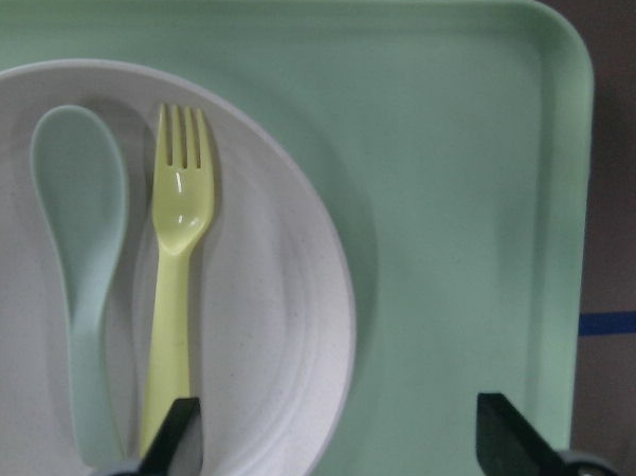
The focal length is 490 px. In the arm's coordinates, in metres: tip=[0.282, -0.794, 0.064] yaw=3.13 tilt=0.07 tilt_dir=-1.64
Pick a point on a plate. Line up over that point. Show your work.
Plate: pixel (274, 326)
Where the gripper would land: (331, 380)
Error right in the picture ≈ -0.022 m
Error up in the picture ≈ 0.017 m
Picture right, in the arm's axes = (cos(yaw), sin(yaw)) = (cos(3.13), sin(3.13)) = (-1.000, 0.012)
Picture up, in the arm's axes = (-sin(yaw), cos(yaw)) = (-0.012, -1.000)
Move = error right × picture right + error up × picture up = -0.022 × (-1.000, 0.012) + 0.017 × (-0.012, -1.000) = (0.022, -0.017) m
Target = tip + move = (0.282, -0.794) + (0.022, -0.017) = (0.304, -0.811) m
Distance to move = √(0.022² + (-0.017)²) = 0.028 m
Lined up before the move (within 0.02 m)? 0.028 ≥ 0.02, so no
